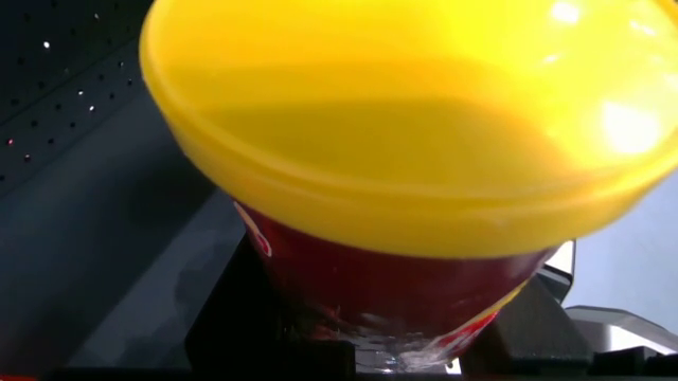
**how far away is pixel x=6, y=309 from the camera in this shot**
Roughly 9.7 in.

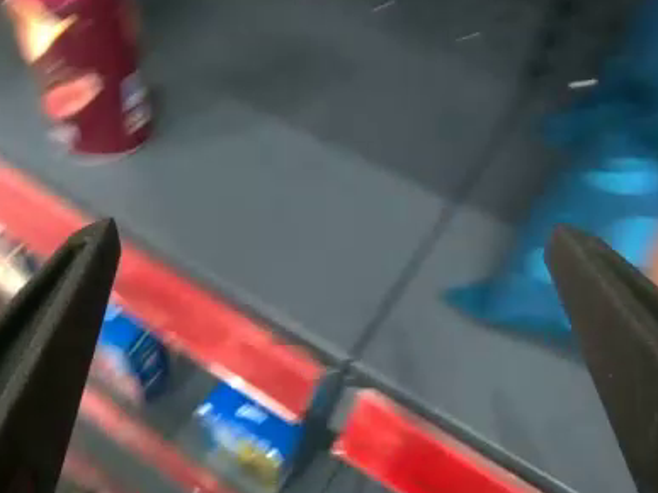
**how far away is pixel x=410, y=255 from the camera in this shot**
Roughly 12.7 in.

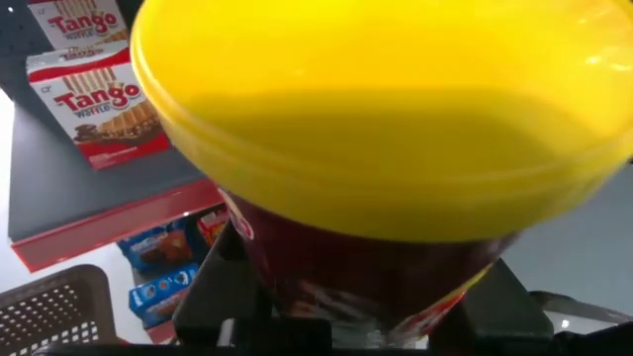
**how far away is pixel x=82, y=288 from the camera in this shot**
Roughly 14.9 in.

